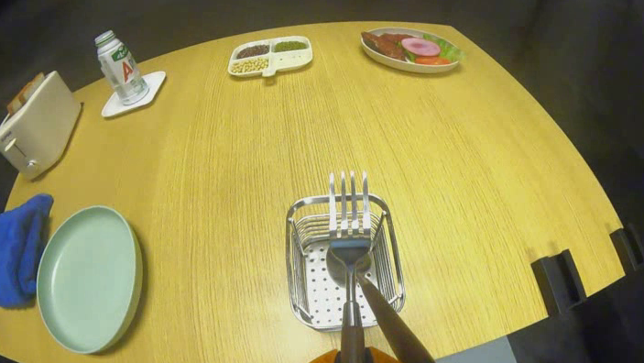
Estimate the camera's range to the tabletop located at (x=238, y=152). In cm, please.
38.7

what is distance of point (x=260, y=63) to the camera
In cm, please.
50.8

Does point (x=315, y=355) sit beyond the 10 centimeters mark from the camera? (Y/N)
Y

Does point (x=500, y=272) lie beyond 10 centimeters of the camera? (Y/N)
Y

How far off is the tabletop located at (x=238, y=152) from point (x=125, y=117) (cm)?
30.7

Let me know the depth of point (x=125, y=117). In cm, please.
46.8

Say the depth of point (x=357, y=79). In cm, please.
47.8

